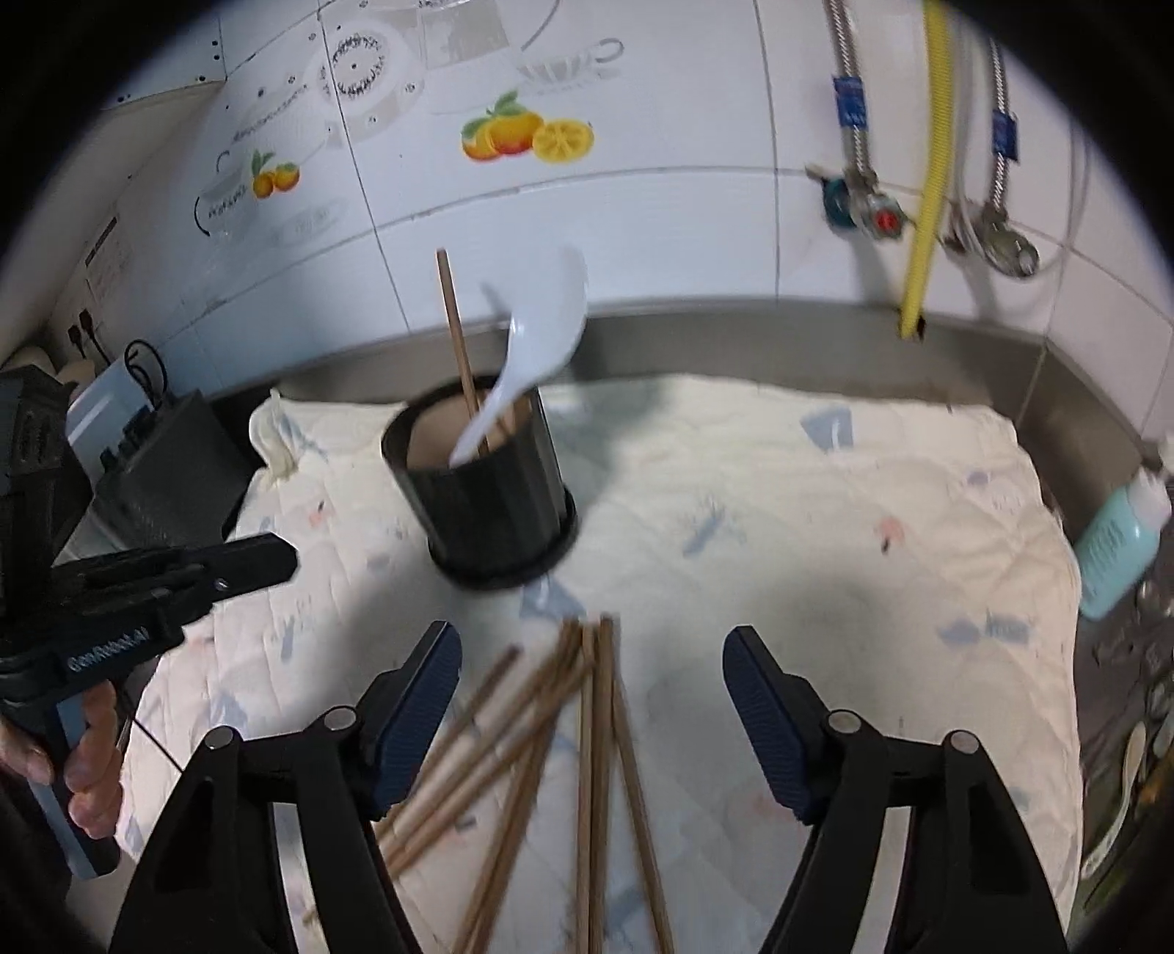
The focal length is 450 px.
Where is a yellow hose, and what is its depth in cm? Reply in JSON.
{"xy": [931, 233], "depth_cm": 22.7}
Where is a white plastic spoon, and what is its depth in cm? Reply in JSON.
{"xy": [548, 319], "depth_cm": 24.3}
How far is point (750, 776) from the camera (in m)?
0.191
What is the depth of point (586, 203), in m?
0.287
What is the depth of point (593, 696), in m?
0.234
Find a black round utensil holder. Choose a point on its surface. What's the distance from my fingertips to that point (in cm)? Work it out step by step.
Where the fingertips would meet: pixel (593, 630), depth ≈ 12.9 cm
Black round utensil holder: pixel (499, 518), depth ≈ 26.2 cm
Forward = object depth − fingertip depth = 26.2 − 12.9 = 13.3 cm
Right of the fingertips ≈ -5.4 cm
Down from the fingertips ≈ -3.0 cm
Total distance = √(forward² + right² + down²) = √(13.3² + (-5.4)² + (-3.0)²) = 14.7 cm
